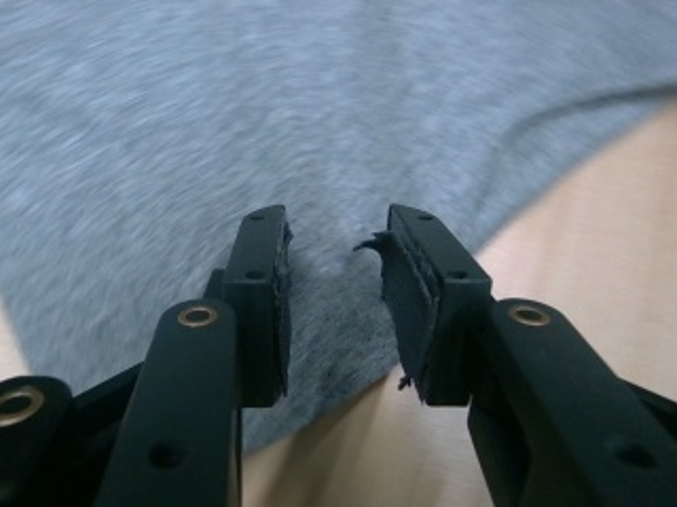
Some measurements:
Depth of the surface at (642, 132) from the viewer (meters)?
Roughly 0.138 meters.
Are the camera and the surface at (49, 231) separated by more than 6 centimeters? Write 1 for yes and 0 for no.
1
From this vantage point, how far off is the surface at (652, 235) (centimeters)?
Roughly 13.2 centimeters.
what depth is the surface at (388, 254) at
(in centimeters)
Roughly 9.9 centimeters.
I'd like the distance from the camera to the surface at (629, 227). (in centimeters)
Roughly 13.2 centimeters.
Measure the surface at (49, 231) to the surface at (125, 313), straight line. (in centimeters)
Roughly 2.6 centimeters.
